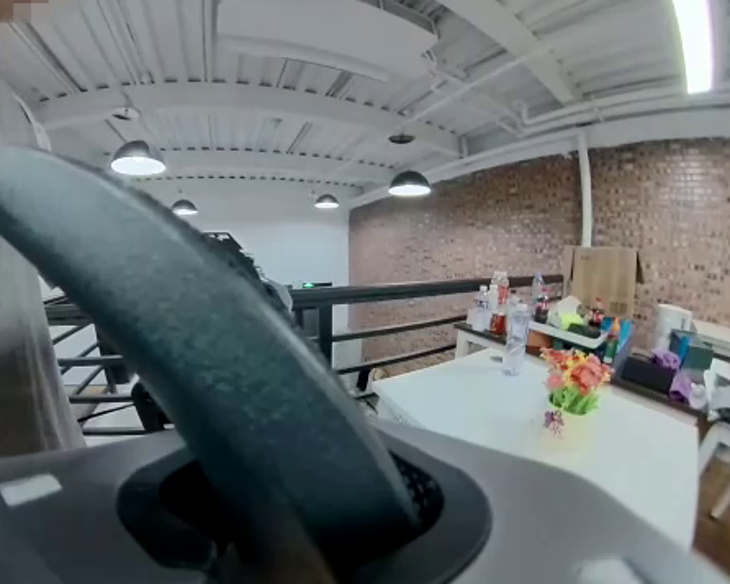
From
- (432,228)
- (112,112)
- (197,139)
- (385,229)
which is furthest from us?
(385,229)

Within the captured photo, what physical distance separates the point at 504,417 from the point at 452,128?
4029 mm

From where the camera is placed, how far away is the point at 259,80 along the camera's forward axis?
6.423 ft

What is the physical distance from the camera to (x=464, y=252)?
3941mm

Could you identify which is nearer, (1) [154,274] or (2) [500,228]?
(1) [154,274]

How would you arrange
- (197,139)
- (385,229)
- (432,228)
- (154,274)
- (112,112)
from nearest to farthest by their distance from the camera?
(154,274)
(112,112)
(197,139)
(432,228)
(385,229)

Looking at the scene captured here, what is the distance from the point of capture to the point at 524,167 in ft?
9.584

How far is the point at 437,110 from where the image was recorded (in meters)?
2.848

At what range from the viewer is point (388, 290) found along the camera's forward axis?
1.187m

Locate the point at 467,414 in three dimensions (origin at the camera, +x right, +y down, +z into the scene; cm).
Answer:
(26.4, 30.0, 58.1)

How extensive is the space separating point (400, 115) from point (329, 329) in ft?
10.471

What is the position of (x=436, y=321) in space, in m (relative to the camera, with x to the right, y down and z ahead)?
(0.411, 0.166, 1.436)

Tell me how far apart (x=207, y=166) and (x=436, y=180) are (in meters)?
3.997

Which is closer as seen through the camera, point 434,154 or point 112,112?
point 112,112

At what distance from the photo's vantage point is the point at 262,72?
6.056ft

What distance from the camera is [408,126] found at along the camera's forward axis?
306.8 cm

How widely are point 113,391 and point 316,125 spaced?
3.964m

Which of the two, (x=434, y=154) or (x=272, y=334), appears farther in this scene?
(x=434, y=154)

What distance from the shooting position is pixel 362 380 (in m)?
6.117

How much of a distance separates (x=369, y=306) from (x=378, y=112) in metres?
4.500

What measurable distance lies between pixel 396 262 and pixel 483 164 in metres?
2.587

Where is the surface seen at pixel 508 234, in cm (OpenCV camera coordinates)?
(197.0, -76.9, 326.0)

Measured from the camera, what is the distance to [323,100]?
2.412 m
